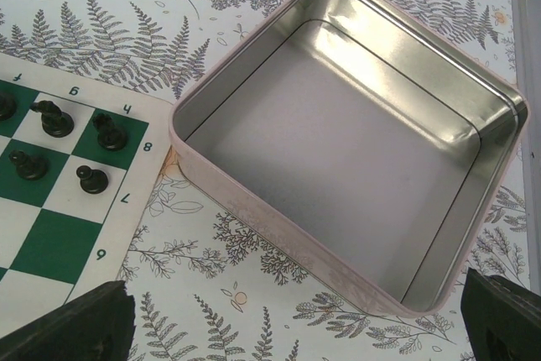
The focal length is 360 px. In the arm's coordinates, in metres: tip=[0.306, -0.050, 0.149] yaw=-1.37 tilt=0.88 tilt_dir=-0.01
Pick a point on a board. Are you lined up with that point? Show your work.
Board: pixel (36, 235)
Going straight down, the gripper lands at: (254, 316)
Gap right in the picture ≈ -0.131 m
Gap up in the picture ≈ 0.043 m
Picture right, in the arm's axes = (cos(yaw), sin(yaw)) = (cos(-1.37), sin(-1.37)) = (0.199, -0.980)
Picture up, in the arm's axes = (-sin(yaw), cos(yaw)) = (0.980, 0.199)
Move = gap right × picture right + gap up × picture up = -0.131 × (0.199, -0.980) + 0.043 × (0.980, 0.199) = (0.016, 0.137) m
New position = tip + move = (0.306, -0.050) + (0.016, 0.137) = (0.322, 0.087) m
Length of the move = √(0.016² + 0.137²) = 0.138 m
Lined up (within 0.02 m)? 0.138 ≥ 0.02, so no
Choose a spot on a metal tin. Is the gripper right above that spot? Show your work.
Metal tin: pixel (347, 127)
Going straight down, the gripper lands at: (254, 316)
Gap right in the picture ≈ 0.065 m
Gap up in the picture ≈ 0.138 m
Picture right, in the arm's axes = (cos(yaw), sin(yaw)) = (cos(-1.37), sin(-1.37)) = (0.199, -0.980)
Picture up, in the arm's axes = (-sin(yaw), cos(yaw)) = (0.980, 0.199)
Move = gap right × picture right + gap up × picture up = 0.065 × (0.199, -0.980) + 0.138 × (0.980, 0.199) = (0.148, -0.036) m
New position = tip + move = (0.306, -0.050) + (0.148, -0.036) = (0.454, -0.086) m
Length of the move = √(0.148² + (-0.036)²) = 0.152 m
Lined up (within 0.02 m)? 0.152 ≥ 0.02, so no
